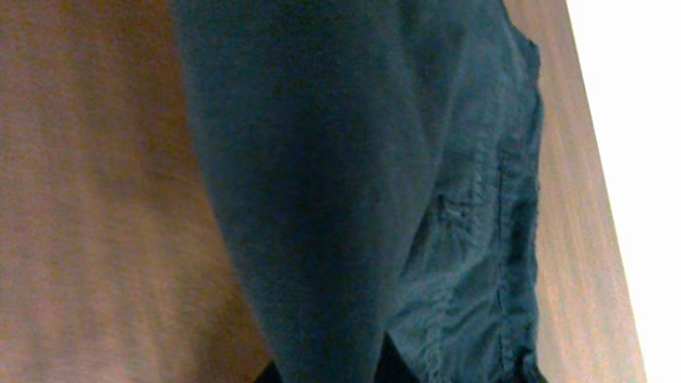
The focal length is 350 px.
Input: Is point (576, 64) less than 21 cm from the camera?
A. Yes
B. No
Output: B. No
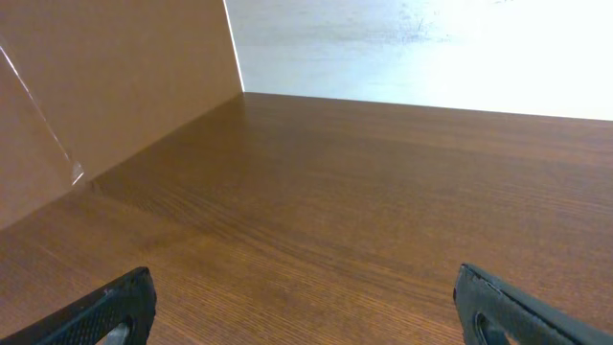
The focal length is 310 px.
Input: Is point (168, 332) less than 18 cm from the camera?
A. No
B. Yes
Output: A. No
